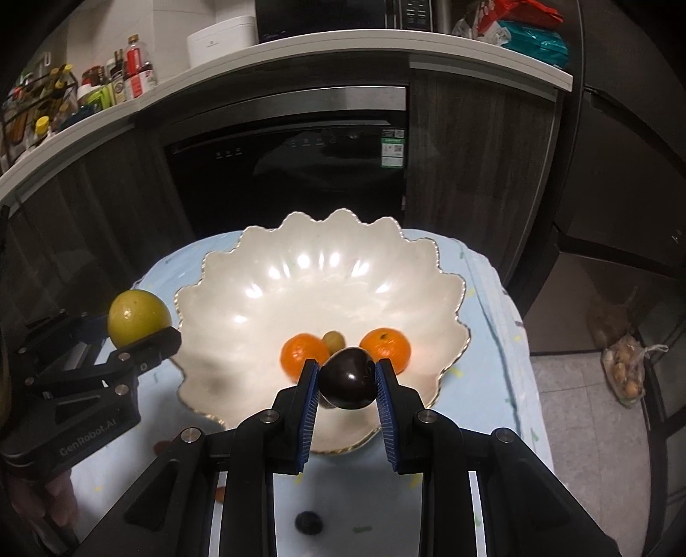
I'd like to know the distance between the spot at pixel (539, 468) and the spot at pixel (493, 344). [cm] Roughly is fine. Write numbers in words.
twenty-three centimetres

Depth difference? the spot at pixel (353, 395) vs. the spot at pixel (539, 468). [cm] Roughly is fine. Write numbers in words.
six centimetres

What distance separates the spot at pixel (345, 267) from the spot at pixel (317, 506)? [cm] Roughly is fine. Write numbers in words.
twenty-six centimetres

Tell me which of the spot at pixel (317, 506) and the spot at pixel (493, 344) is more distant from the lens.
the spot at pixel (493, 344)

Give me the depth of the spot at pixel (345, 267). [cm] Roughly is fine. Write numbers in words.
thirty-three centimetres

